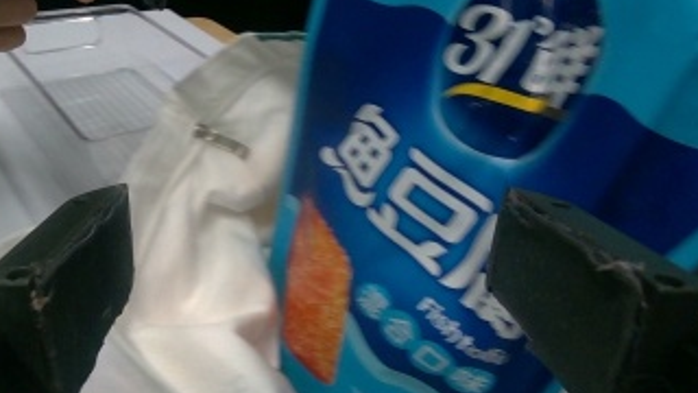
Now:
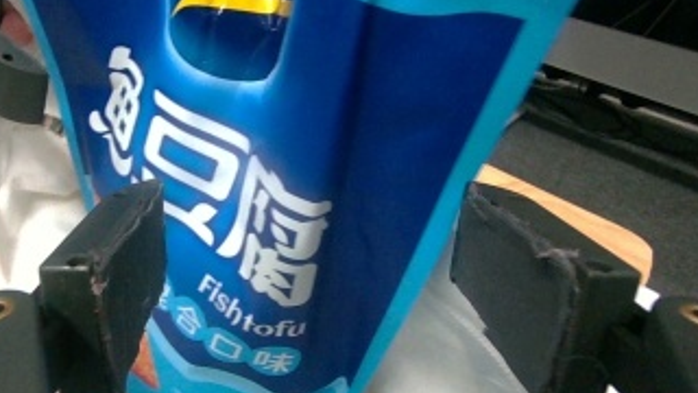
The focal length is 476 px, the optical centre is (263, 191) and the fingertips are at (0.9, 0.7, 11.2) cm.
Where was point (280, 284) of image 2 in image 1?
[505, 318]
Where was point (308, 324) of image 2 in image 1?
[511, 357]
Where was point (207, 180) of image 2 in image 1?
[443, 225]
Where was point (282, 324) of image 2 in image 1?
[493, 351]
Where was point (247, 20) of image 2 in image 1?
[510, 113]
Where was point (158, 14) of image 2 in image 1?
[424, 90]
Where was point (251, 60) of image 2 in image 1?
[507, 142]
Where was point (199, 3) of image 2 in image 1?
[474, 93]
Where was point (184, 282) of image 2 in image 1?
[402, 300]
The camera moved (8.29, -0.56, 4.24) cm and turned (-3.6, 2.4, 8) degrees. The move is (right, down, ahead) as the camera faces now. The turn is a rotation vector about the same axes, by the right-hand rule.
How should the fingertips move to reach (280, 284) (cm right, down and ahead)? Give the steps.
Same point in image 1: (505, 318)
Lens distortion: small
Without the rotation = (505, 318) rotated by (3.6, -2.4, -8) degrees = (490, 252)
Disparity in x = 490 - 280 = 210 px
Pixels from centre = 490 - 263 = 227 px
Depth = (focal length × move right - pixels from centre × move ahead) / disparity = (476 × 8.29 - 227 × 4.24) / 210 = (3946.04 - 962.48) / 210 = 2983.56 / 210 = 14.2 cm
Right of the camera = (x - centre x) × depth / focal length = (280 - 263) × 14.2 / 476 = 0.5 cm
Down from the camera = (y - centre y) × depth / focal length = (284 - 191) × 14.2 / 476 = 2.8 cm
From the fingertips = (right, down, depth) - fingertips = (0.5, 2.8, 14.2) - (0.9, 0.7, 11.2) = (-0.4, 2.1, 3.0) cm
Between the fingers? no
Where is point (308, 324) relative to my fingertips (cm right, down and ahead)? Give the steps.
Same point in image 1: (511, 357)
Lens distortion: small
Without the rotation = (511, 357) rotated by (3.6, -2.4, -8) degrees = (500, 288)
Disparity in x = 500 - 308 = 192 px
Pixels from centre = 500 - 263 = 237 px
Depth = (focal length × move right - pixels from centre × move ahead) / disparity = (476 × 8.29 - 237 × 4.24) / 192 = (3946.04 - 1004.88) / 192 = 2941.16 / 192 = 15.3 cm
Right of the camera = (x - centre x) × depth / focal length = (308 - 263) × 15.3 / 476 = 1.4 cm
Down from the camera = (y - centre y) × depth / focal length = (324 - 191) × 15.3 / 476 = 4.3 cm
From the fingertips = (right, down, depth) - fingertips = (1.4, 4.3, 15.3) - (0.9, 0.7, 11.2) = (0.5, 3.6, 4.1) cm
Between the fingers? no
